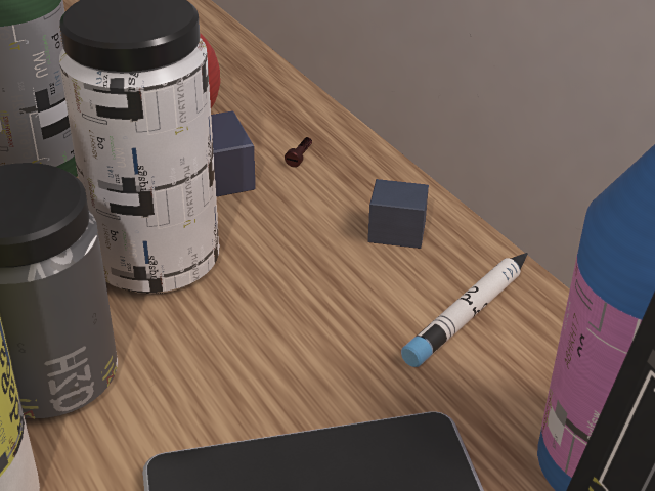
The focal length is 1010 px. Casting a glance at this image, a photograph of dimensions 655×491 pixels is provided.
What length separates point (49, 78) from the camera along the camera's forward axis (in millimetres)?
580

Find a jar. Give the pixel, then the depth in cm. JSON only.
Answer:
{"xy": [46, 284], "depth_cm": 41.9}

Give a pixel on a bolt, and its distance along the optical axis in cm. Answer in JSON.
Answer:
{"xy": [297, 153], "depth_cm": 63.5}

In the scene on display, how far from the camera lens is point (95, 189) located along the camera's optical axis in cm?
50.1

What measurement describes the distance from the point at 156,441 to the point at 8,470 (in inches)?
3.11

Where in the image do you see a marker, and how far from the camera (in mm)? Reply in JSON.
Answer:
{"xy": [462, 311], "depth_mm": 516}

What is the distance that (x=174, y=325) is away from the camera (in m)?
0.521

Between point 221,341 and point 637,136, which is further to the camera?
point 637,136

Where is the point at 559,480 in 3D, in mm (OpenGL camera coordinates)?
(99, -101, -435)

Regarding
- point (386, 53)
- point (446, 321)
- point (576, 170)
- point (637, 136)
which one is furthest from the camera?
point (386, 53)

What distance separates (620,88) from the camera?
0.700 m

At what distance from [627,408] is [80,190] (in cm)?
23.8

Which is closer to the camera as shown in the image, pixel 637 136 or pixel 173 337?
pixel 173 337

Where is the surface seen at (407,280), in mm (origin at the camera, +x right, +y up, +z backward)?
(44, -19, -553)

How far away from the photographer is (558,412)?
42.2 cm

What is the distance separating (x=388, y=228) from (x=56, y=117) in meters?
0.206

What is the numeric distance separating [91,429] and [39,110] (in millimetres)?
210

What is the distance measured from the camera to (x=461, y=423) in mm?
470

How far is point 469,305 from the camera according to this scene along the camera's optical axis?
52.0 cm

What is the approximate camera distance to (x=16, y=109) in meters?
0.579
